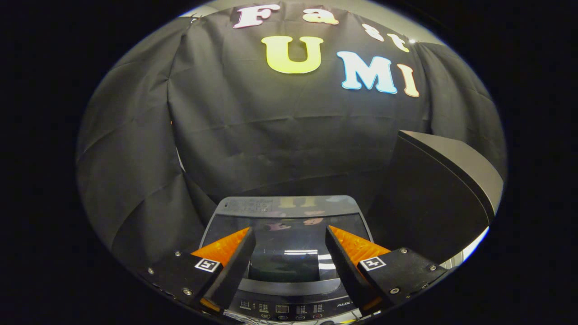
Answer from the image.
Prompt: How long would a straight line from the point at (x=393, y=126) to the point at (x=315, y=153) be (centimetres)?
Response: roughly 53.9cm

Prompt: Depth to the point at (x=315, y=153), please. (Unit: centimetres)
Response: I'd say 78.6cm.

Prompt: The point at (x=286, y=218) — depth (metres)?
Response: I'd say 0.306m.

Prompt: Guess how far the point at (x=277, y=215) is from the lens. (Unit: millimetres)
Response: It's roughly 310mm from the lens.

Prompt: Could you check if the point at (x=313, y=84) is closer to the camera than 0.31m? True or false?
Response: False.

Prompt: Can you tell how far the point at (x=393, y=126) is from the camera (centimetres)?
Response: About 71.9cm.

